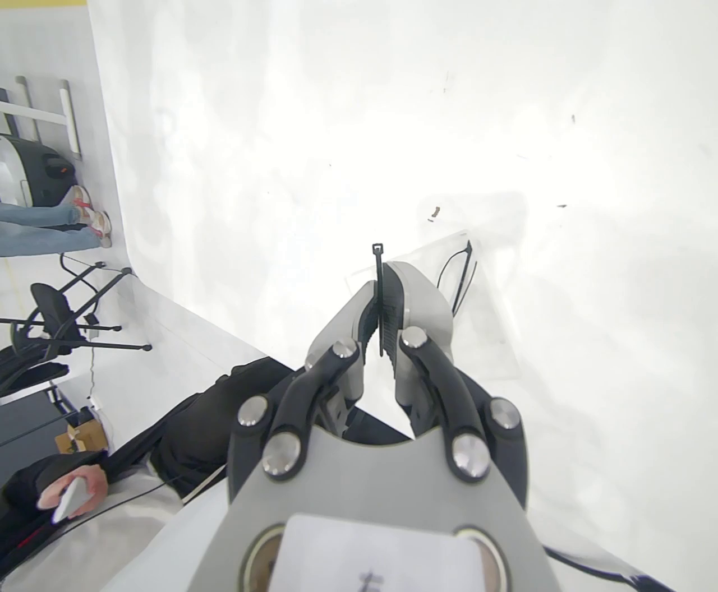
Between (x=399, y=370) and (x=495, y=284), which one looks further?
(x=495, y=284)

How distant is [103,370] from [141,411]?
0.721 meters

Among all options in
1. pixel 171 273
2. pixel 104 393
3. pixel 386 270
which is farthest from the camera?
pixel 104 393

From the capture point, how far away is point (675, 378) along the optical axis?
5.76 inches

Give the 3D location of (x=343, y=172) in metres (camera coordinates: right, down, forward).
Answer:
(-0.031, -0.087, 0.208)

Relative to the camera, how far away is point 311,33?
19.5cm

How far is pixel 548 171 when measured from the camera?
15.1cm

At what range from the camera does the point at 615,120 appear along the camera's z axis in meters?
0.135

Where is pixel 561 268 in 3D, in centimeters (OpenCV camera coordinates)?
(11.5, -0.6, 15.9)

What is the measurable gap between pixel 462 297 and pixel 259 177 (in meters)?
0.223

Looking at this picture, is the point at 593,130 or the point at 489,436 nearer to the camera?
the point at 489,436

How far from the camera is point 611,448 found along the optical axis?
168 mm

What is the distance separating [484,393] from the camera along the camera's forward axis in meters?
0.079

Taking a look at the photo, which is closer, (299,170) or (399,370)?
(399,370)

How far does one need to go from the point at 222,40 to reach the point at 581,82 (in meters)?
0.296

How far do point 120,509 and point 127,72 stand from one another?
0.894 meters

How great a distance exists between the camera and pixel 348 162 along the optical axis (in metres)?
0.204

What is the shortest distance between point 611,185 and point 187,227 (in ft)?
1.358

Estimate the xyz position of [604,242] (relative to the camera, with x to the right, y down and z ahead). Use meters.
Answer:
(0.132, -0.020, 0.147)

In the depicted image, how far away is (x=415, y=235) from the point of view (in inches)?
7.63

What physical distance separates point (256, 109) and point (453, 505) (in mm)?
301

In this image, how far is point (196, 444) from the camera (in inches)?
27.19

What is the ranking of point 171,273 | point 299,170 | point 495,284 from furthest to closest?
point 171,273 → point 299,170 → point 495,284
